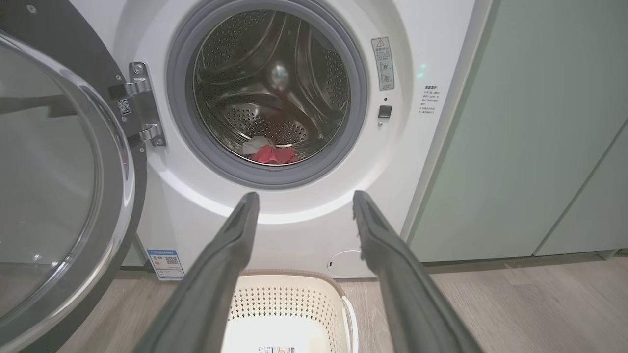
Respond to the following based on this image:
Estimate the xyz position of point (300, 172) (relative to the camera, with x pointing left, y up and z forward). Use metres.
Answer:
(0.023, -0.006, 0.490)

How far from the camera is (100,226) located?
285mm

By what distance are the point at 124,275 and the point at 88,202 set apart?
513mm

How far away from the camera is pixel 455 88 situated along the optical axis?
1.322ft

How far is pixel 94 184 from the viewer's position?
299mm

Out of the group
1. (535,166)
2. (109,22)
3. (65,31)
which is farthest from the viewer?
(535,166)

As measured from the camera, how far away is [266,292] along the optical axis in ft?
1.768

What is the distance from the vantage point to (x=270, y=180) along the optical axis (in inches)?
19.47

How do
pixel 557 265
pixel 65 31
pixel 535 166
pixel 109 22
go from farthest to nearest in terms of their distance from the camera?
pixel 557 265
pixel 535 166
pixel 109 22
pixel 65 31

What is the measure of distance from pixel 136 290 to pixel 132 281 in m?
0.038

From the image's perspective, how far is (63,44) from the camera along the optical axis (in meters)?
0.242

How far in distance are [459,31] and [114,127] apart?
47.2 cm

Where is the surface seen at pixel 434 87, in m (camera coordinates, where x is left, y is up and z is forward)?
(-0.199, 0.134, 0.390)

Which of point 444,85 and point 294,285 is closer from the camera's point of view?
point 444,85

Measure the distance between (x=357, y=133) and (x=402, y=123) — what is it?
7.9 cm

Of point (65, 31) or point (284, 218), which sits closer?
point (65, 31)

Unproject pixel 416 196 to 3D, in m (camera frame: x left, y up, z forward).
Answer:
(-0.230, -0.061, 0.529)

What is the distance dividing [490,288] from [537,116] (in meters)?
0.512

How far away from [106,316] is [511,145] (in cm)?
100.3

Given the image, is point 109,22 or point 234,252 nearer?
point 234,252

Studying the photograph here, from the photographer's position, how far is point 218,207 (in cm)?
50.8

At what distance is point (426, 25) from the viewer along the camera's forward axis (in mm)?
343

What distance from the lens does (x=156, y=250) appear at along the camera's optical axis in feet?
1.826
